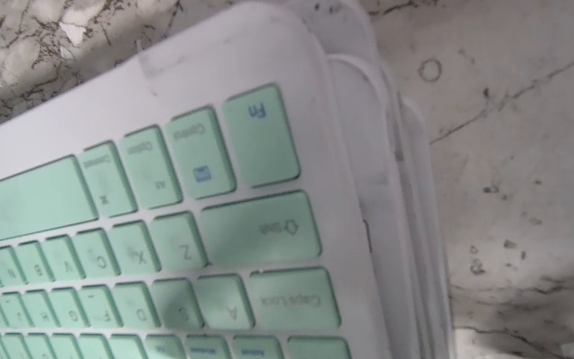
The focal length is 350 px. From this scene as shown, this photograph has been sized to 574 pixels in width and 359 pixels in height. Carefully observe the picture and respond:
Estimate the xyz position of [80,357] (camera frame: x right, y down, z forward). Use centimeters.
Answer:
(-7.6, 6.2, 13.0)

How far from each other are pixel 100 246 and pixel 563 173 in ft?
0.43

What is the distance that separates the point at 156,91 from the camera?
0.08 metres

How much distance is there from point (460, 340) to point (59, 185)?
0.13 m

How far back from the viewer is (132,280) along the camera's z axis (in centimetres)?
10.5

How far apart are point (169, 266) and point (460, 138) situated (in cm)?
8.7

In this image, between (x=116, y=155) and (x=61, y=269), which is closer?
(x=116, y=155)

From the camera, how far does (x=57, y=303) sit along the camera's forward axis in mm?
125

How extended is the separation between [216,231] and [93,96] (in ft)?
0.15

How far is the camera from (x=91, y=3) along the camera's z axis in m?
0.14

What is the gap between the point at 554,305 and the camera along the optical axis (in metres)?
0.09

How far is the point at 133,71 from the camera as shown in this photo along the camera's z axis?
0.280 feet

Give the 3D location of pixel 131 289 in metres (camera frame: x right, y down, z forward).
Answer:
(-0.047, 0.031, 0.106)

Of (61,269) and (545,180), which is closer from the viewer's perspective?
(545,180)

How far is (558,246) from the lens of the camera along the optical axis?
88 millimetres

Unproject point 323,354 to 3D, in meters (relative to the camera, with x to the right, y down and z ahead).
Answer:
(0.010, 0.044, 0.091)

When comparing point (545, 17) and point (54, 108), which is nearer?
point (545, 17)

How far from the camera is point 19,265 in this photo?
129 mm

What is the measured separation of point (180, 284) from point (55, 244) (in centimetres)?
5.0

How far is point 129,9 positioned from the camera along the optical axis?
0.421ft

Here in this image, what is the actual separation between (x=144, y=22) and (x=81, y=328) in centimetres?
10.3
